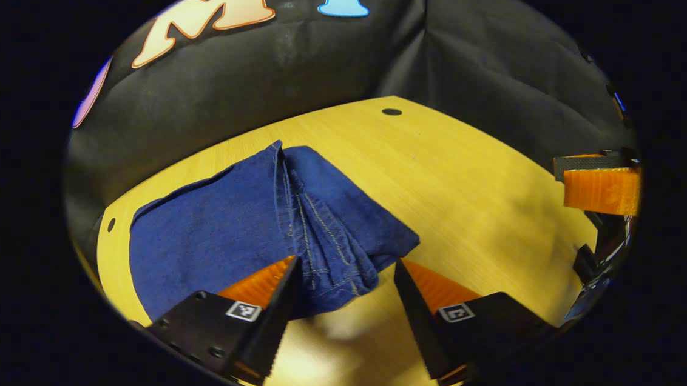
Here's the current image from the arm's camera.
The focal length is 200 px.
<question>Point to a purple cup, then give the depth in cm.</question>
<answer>purple cup not visible</answer>
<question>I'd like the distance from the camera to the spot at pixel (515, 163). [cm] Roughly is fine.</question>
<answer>27cm</answer>
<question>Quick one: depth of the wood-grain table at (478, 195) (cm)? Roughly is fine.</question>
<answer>22cm</answer>
